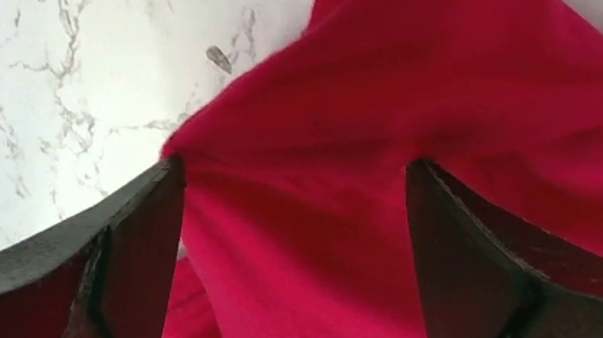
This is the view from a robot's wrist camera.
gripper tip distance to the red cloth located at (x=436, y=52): 4.8cm.
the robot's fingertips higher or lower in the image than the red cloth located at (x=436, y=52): Lower.
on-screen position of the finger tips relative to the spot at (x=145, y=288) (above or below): Above.
